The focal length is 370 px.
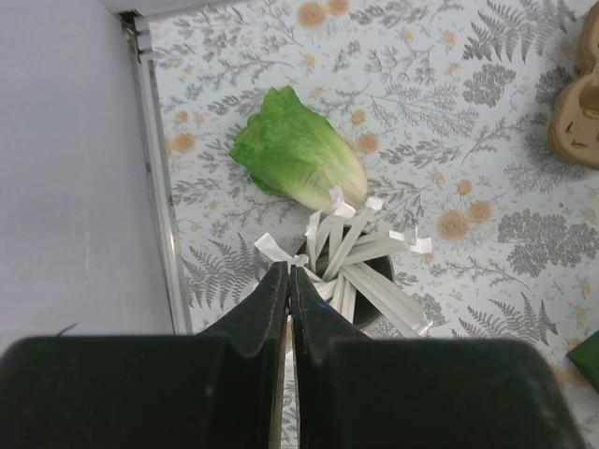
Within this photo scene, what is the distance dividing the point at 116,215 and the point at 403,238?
35.0cm

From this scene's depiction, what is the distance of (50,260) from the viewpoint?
13.31 inches

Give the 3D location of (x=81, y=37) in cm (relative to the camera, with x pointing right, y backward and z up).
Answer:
(-25.6, -44.1, 23.1)

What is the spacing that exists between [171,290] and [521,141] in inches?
21.36

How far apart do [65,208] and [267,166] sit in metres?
0.220

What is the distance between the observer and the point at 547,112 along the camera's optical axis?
1.604 ft

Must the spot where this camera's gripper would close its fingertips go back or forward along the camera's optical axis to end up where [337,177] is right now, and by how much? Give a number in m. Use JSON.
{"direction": "forward", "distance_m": 0.277}

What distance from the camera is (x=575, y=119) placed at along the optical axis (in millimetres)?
465

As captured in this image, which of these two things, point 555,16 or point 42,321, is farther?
point 555,16

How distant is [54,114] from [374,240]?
0.347 m

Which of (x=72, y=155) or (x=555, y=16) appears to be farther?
(x=555, y=16)

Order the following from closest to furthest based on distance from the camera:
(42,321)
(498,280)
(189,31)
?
1. (42,321)
2. (498,280)
3. (189,31)

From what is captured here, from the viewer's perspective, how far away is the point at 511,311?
48.5cm

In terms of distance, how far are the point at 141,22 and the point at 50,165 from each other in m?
0.308

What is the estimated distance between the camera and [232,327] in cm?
8.3

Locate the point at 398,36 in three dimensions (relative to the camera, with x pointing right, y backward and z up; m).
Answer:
(0.148, -0.509, 0.267)

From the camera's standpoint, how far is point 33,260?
0.318 meters

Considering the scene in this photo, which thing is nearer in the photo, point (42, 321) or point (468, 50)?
point (42, 321)

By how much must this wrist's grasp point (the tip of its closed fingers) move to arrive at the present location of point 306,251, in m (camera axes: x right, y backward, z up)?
(0.015, -0.209, -0.005)

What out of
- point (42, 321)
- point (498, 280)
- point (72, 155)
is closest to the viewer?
point (42, 321)

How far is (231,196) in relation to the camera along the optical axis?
522mm

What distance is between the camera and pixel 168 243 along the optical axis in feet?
1.794

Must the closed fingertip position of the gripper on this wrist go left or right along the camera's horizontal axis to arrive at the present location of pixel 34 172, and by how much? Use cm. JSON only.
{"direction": "left", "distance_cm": 23.6}

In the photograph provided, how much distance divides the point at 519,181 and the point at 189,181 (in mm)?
456

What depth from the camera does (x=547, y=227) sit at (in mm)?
485

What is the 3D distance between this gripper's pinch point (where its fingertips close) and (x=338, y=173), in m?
0.298

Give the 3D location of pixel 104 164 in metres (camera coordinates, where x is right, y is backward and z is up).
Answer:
(-0.232, -0.450, 0.079)
